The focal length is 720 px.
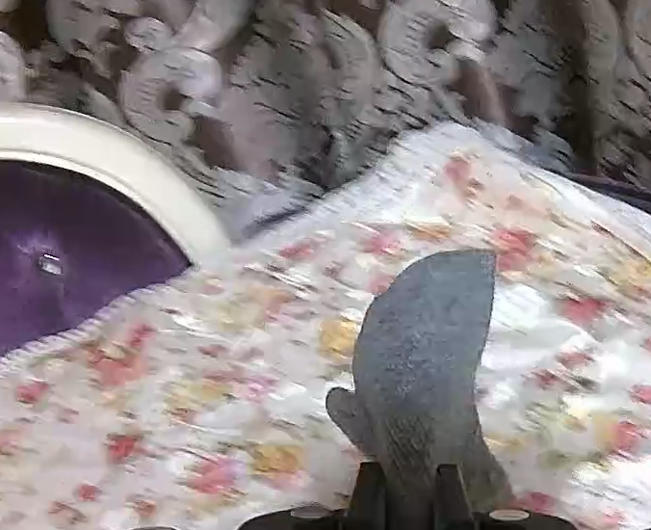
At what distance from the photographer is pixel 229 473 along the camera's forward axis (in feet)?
1.017

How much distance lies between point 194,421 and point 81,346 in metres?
0.154

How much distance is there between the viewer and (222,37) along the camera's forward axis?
1.660 feet

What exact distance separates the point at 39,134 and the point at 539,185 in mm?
362

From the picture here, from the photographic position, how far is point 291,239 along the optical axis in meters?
0.501

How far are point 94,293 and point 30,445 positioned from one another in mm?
165

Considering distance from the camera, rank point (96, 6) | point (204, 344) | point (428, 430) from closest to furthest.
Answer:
point (428, 430) < point (204, 344) < point (96, 6)

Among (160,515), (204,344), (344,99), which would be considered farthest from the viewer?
(344,99)

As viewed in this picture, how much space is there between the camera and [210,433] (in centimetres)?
34.0

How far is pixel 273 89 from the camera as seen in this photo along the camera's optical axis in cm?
53.8

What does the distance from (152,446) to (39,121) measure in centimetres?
29.0

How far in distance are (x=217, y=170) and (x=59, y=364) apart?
0.651ft

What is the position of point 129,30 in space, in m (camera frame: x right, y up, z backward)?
(-0.144, 0.170, -0.489)

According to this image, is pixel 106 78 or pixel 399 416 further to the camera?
pixel 106 78

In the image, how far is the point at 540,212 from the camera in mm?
398

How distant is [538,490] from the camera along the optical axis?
24.5 cm

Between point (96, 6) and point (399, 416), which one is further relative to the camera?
point (96, 6)

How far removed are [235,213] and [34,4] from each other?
0.781 ft

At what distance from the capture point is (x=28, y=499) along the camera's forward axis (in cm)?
34.2

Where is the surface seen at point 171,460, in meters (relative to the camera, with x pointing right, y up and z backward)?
(-0.075, -0.092, -0.330)

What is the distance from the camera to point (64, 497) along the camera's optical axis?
1.092 ft

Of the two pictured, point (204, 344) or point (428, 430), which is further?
point (204, 344)

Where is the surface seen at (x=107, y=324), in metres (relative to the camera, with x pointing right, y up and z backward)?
(-0.151, -0.039, -0.479)
